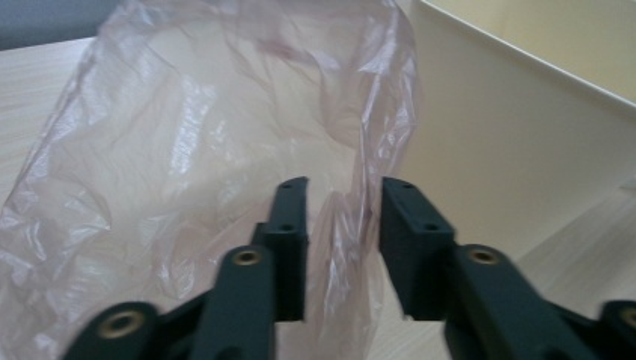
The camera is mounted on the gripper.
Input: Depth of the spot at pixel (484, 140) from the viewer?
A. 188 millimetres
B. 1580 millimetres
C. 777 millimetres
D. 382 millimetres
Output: A.
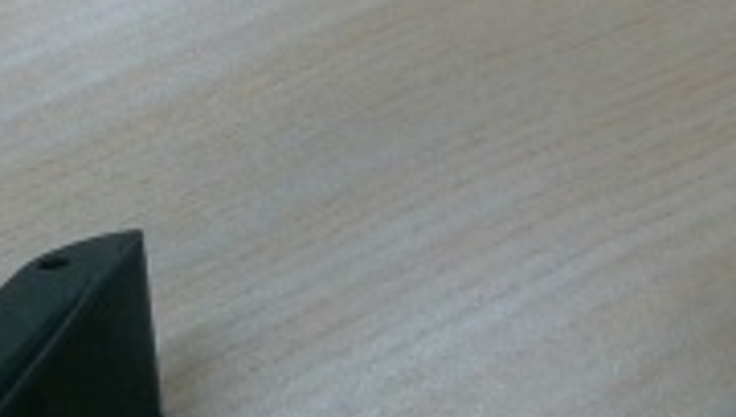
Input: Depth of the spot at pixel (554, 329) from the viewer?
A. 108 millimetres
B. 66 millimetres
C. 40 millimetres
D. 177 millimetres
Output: A.
